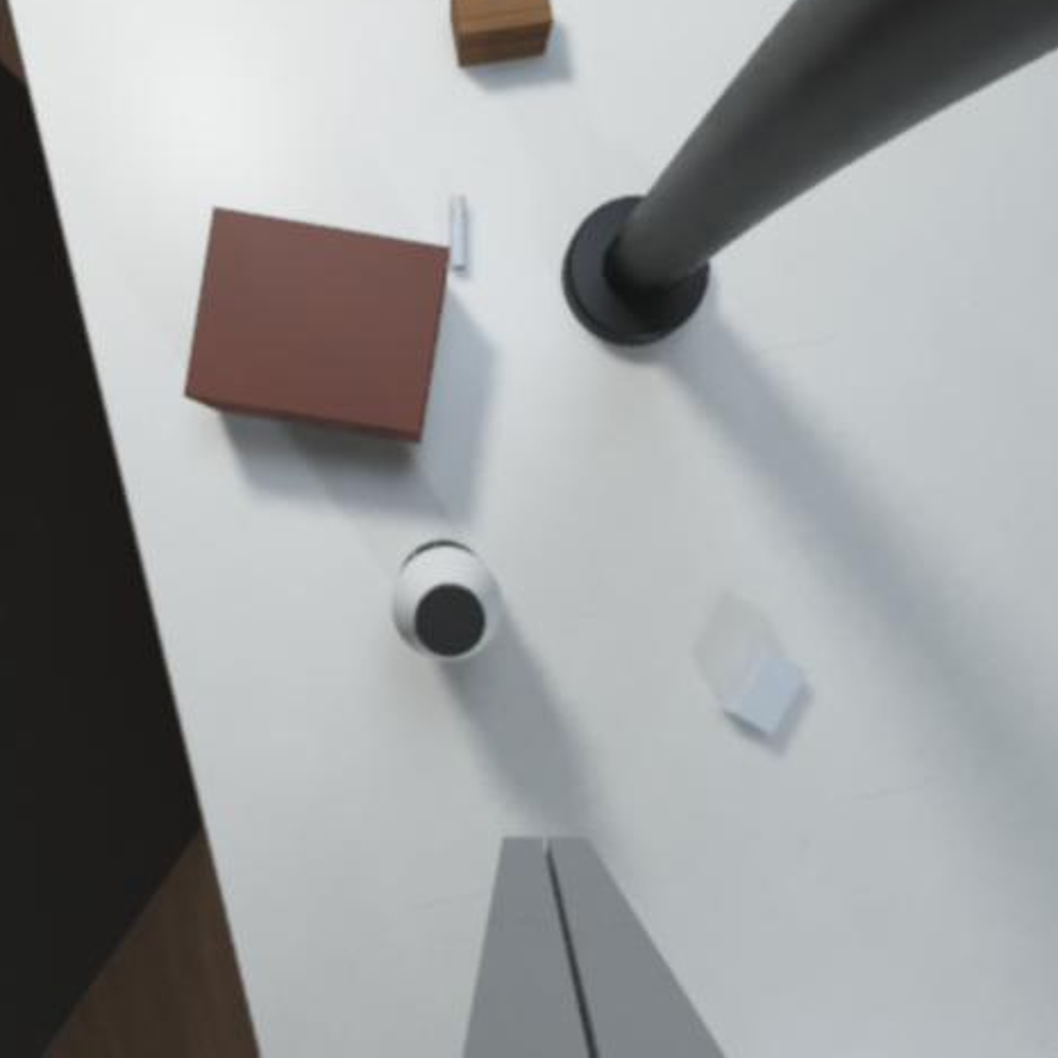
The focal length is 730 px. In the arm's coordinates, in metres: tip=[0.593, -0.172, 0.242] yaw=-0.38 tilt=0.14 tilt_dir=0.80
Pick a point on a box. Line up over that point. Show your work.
Box: at (316, 325)
Spot straight below the gripper: (463, 612)
Error right in the image ≈ -0.075 m
Error up in the image ≈ 0.142 m
Image right, in the arm's axes = (cos(yaw), sin(yaw)) = (cos(-0.38), sin(-0.38)) = (0.929, -0.371)
Image up, in the arm's axes = (-sin(yaw), cos(yaw)) = (0.371, 0.929)
Move = error right · image right + error up · image up = -0.075 · (0.929, -0.371) + 0.142 · (0.371, 0.929) = (-0.017, 0.160) m
Goal = tip + move = (0.593, -0.172) + (-0.017, 0.160) = (0.576, -0.012) m
Length of the move = √((-0.017)² + 0.160²) = 0.161 m
Already lined up (within 0.02 m)? 0.161 ≥ 0.02, so no
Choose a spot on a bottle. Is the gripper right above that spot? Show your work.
Bottle: at (448, 605)
Spot straight below the gripper: (463, 612)
Error right in the image ≈ -0.006 m
Error up in the image ≈ 0.003 m
Image right, in the arm's axes = (cos(yaw), sin(yaw)) = (cos(-0.38), sin(-0.38)) = (0.929, -0.371)
Image up, in the arm's axes = (-sin(yaw), cos(yaw)) = (0.371, 0.929)
Move = error right · image right + error up · image up = -0.006 · (0.929, -0.371) + 0.003 · (0.371, 0.929) = (-0.004, 0.005) m
Goal = tip + move = (0.593, -0.172) + (-0.004, 0.005) = (0.589, -0.167) m
Length of the move = √((-0.004)² + 0.005²) = 0.006 m
Lined up (within 0.02 m)? 0.006 < 0.02, so yes
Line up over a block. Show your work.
Block: at (763, 689)
Spot straight below the gripper: (463, 612)
Error right in the image ≈ 0.194 m
Error up in the image ≈ -0.068 m
Image right, in the arm's axes = (cos(yaw), sin(yaw)) = (cos(-0.38), sin(-0.38)) = (0.929, -0.371)
Image up, in the arm's axes = (-sin(yaw), cos(yaw)) = (0.371, 0.929)
Move = error right · image right + error up · image up = 0.194 · (0.929, -0.371) + (-0.068) · (0.371, 0.929) = (0.155, -0.135) m
Goal = tip + move = (0.593, -0.172) + (0.155, -0.135) = (0.748, -0.307) m
Length of the move = √(0.155² + (-0.135)²) = 0.206 m
Already lined up (within 0.02 m)? 0.206 ≥ 0.02, so no
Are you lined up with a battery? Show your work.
Battery: at (457, 232)
Spot straight below the gripper: (463, 612)
Error right in the image ≈ 0.004 m
Error up in the image ≈ 0.214 m
Image right, in the arm's axes = (cos(yaw), sin(yaw)) = (cos(-0.38), sin(-0.38)) = (0.929, -0.371)
Image up, in the arm's axes = (-sin(yaw), cos(yaw)) = (0.371, 0.929)
Move = error right · image right + error up · image up = 0.004 · (0.929, -0.371) + 0.214 · (0.371, 0.929) = (0.083, 0.197) m
Goal = tip + move = (0.593, -0.172) + (0.083, 0.197) = (0.676, 0.025) m
Length of the move = √(0.083² + 0.197²) = 0.214 m
Lined up (within 0.02 m)? 0.214 ≥ 0.02, so no
